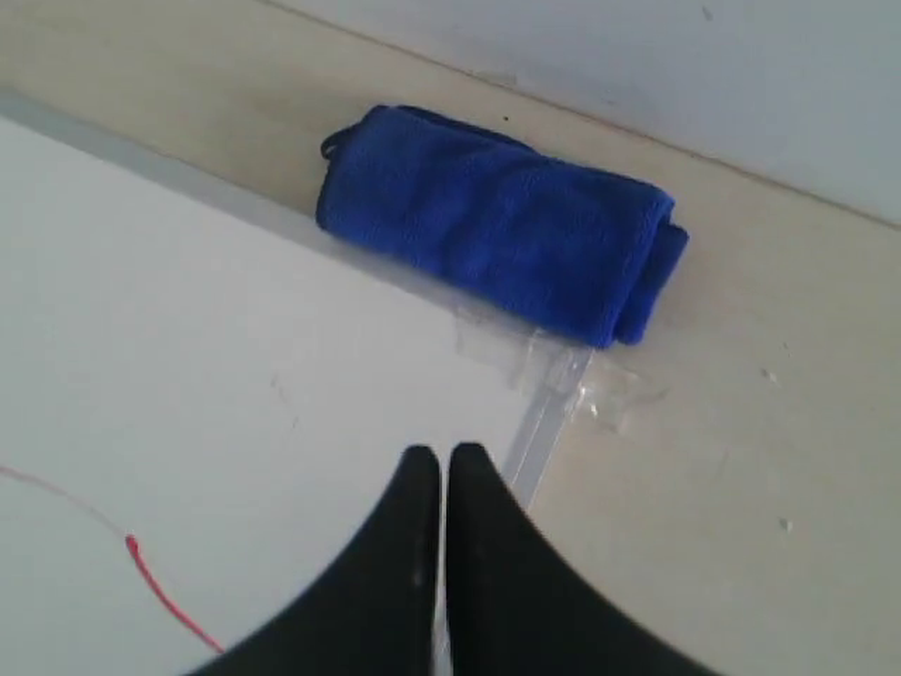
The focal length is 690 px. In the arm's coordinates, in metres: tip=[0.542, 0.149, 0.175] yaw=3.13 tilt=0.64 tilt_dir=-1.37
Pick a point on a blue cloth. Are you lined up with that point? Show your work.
Blue cloth: at (500, 224)
Going straight down, the gripper lands at: (505, 498)
Error right in the image ≈ 0.002 m
Error up in the image ≈ 0.108 m
Image right, in the arm's axes = (cos(yaw), sin(yaw)) = (cos(3.13), sin(3.13)) = (-1.000, 0.012)
Image up, in the arm's axes = (-sin(yaw), cos(yaw)) = (-0.012, -1.000)
Move = error right × image right + error up × image up = 0.002 × (-1.000, 0.012) + 0.108 × (-0.012, -1.000) = (-0.003, -0.108) m
Target = tip + move = (0.542, 0.149) + (-0.003, -0.108) = (0.539, 0.041) m
Distance to move = √((-0.003)² + (-0.108)²) = 0.108 m
Lined up (within 0.02 m)? 0.108 ≥ 0.02, so no
